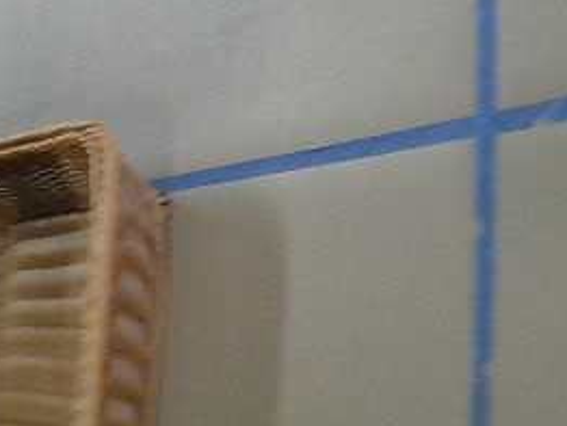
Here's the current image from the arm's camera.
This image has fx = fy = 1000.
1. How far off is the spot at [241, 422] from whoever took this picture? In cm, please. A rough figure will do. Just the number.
53
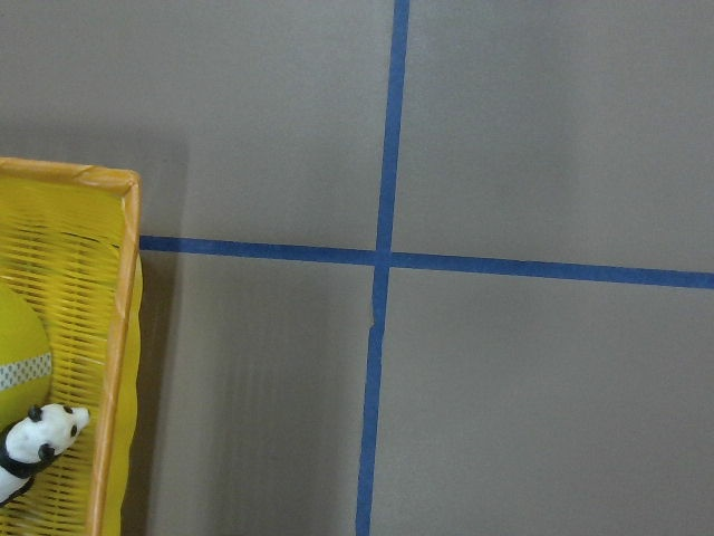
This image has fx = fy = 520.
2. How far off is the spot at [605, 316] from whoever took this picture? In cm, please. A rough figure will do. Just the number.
33
